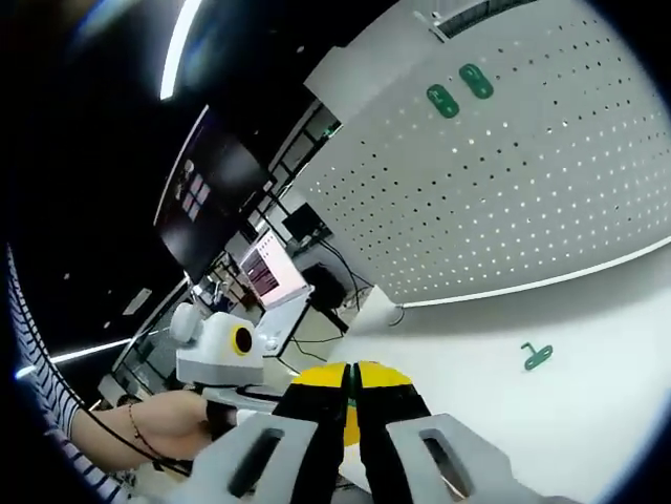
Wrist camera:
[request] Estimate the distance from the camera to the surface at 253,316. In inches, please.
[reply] about 163.2 in
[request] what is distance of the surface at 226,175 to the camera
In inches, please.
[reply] about 20.6 in
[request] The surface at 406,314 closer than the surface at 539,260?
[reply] nope
